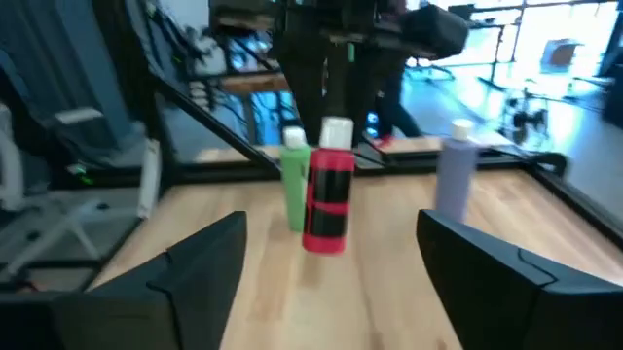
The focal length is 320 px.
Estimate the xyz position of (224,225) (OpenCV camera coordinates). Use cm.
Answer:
(-2.5, 1.5, 9.2)

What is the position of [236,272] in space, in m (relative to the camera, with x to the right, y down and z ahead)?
(-0.022, 0.030, 0.094)

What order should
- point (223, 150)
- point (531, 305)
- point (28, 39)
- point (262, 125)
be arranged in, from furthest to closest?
point (28, 39) → point (262, 125) → point (223, 150) → point (531, 305)

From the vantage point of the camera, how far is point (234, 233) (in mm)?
91

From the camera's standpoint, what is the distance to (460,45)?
9.10 inches

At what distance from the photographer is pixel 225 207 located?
1.948 ft

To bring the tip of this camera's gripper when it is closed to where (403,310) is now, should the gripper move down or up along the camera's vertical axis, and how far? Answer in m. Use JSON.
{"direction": "down", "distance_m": 0.144}

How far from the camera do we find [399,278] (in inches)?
16.15

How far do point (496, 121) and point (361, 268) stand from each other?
3.051m

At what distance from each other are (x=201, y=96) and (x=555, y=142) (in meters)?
2.787

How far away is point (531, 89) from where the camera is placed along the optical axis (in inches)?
92.76

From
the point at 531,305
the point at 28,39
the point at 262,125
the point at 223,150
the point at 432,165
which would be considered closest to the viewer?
the point at 531,305

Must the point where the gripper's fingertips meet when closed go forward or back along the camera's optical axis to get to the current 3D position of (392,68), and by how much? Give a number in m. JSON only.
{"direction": "forward", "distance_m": 0.119}

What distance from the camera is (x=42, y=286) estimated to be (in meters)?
1.569

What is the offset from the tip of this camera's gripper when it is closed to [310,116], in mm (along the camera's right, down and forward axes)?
(-10, -57, 112)

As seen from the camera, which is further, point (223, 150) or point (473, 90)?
point (473, 90)

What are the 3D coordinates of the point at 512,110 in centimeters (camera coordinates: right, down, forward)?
(143.4, -43.6, 222.2)

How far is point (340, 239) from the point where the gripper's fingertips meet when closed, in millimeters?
127

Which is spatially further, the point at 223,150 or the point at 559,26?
the point at 559,26

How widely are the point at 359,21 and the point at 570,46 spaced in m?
5.068

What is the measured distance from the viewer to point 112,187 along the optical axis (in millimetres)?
698

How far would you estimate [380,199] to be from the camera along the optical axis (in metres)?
0.576

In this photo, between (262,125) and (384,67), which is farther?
(262,125)

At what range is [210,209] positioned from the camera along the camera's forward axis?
23.27 inches

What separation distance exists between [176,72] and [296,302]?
1.706 metres

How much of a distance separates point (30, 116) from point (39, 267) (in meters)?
1.525

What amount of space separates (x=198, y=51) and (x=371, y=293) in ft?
6.186
